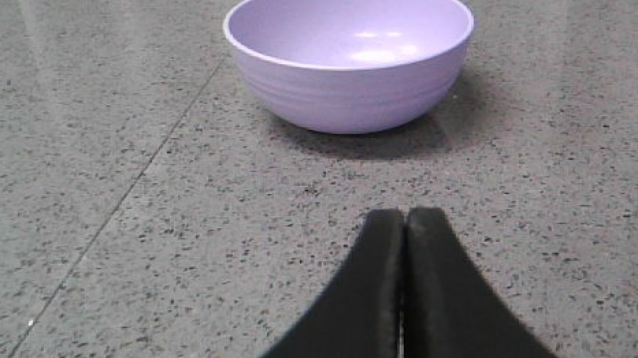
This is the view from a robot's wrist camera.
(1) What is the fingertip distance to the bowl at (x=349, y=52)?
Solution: Looks like 12.3 in.
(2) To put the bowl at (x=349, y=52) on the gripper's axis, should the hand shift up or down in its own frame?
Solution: You'd move down.
